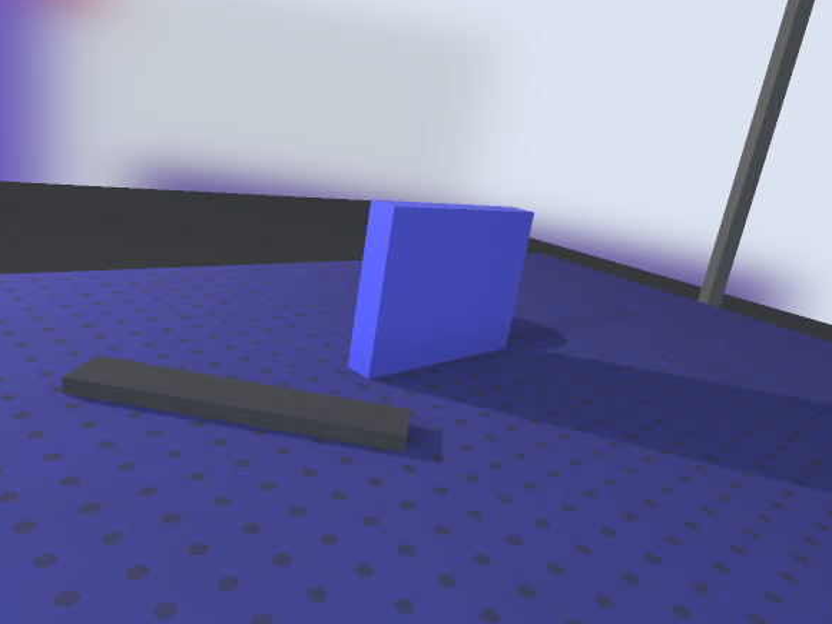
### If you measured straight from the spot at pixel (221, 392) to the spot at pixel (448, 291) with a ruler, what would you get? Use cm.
roughly 18.2 cm

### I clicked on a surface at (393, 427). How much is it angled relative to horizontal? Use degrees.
roughly 2°

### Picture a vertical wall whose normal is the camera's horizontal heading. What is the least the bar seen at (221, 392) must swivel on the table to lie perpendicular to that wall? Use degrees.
roughly 89°

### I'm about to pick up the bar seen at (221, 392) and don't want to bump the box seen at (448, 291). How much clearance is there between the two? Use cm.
roughly 5.6 cm

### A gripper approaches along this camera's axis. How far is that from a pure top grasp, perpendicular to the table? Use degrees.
roughly 74°

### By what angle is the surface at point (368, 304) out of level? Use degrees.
roughly 90°

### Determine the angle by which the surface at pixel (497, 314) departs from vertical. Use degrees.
roughly 0°

